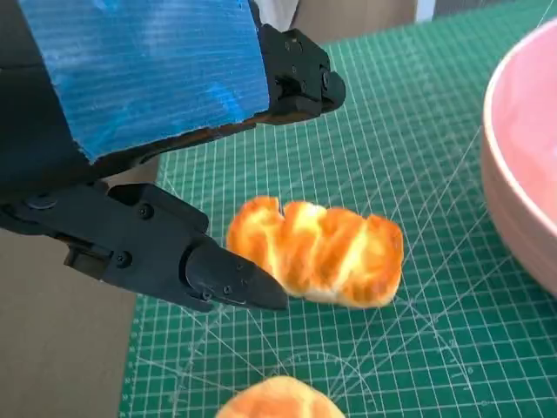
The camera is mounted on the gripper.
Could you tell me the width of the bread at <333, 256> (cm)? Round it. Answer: Looks like 6cm.
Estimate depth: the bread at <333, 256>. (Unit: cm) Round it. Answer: Estimated at 20cm.
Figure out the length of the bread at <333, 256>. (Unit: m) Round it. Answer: 0.11m end to end.
